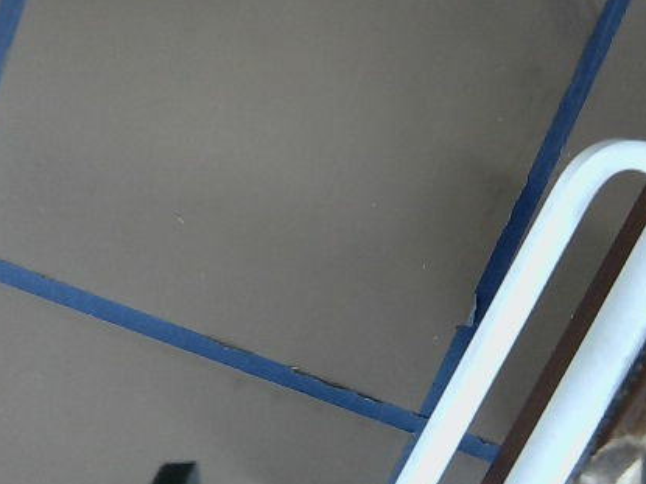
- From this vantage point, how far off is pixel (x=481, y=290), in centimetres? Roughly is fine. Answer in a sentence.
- By my estimate, pixel (x=481, y=290) is 34cm from the camera.
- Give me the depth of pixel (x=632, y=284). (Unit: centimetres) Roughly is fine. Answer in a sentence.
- The image puts pixel (x=632, y=284) at a depth of 18cm.
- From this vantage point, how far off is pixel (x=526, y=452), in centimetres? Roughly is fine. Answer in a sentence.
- From the viewpoint of this photo, pixel (x=526, y=452) is 20cm away.
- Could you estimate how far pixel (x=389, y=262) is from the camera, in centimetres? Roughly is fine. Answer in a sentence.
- Along the camera's viewing axis, pixel (x=389, y=262) is 33cm out.
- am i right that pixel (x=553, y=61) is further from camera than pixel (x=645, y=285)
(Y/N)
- Y
